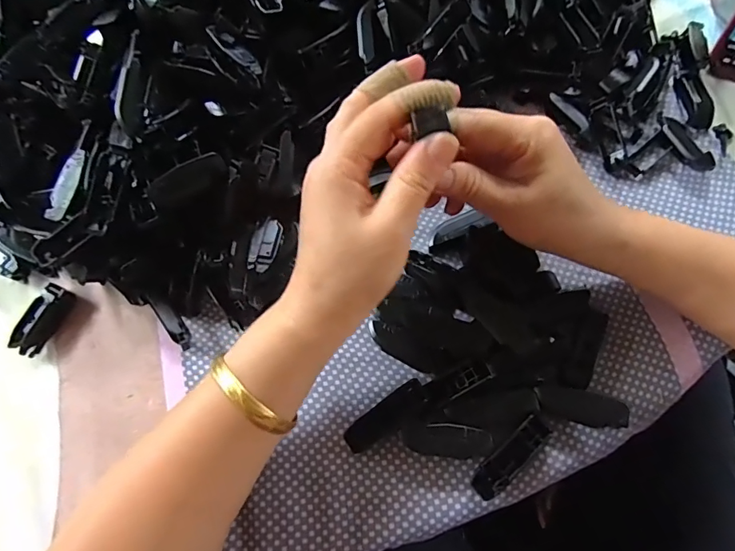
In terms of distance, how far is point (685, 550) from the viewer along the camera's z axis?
1.353 ft

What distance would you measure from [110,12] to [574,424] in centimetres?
40.0

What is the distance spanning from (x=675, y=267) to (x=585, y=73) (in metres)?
0.181

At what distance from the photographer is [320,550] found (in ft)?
0.859

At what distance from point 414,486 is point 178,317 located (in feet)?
0.623

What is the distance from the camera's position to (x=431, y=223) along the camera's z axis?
1.085 feet

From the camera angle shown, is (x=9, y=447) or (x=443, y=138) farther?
(x=9, y=447)

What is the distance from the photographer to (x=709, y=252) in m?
0.236

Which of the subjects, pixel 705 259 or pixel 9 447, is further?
pixel 9 447

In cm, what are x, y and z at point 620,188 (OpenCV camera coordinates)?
(18.9, -6.5, 32.8)

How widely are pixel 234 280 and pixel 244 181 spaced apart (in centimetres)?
6.4

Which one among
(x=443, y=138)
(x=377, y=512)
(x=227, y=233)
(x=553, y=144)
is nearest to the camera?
(x=443, y=138)

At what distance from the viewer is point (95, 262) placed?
11.75 inches

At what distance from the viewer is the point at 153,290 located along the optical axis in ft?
1.014

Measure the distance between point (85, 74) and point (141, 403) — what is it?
22.0cm

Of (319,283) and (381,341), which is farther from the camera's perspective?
(381,341)

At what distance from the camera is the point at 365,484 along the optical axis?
271 millimetres

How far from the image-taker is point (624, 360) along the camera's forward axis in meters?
0.283

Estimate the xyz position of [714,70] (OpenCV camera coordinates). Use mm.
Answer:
(283, -167, 356)

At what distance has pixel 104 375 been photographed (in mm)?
305

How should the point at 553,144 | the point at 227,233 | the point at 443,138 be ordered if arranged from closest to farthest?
the point at 443,138 < the point at 553,144 < the point at 227,233

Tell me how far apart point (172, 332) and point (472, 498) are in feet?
0.714

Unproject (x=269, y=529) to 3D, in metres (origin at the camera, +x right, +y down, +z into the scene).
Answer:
(-0.056, 0.147, 0.266)
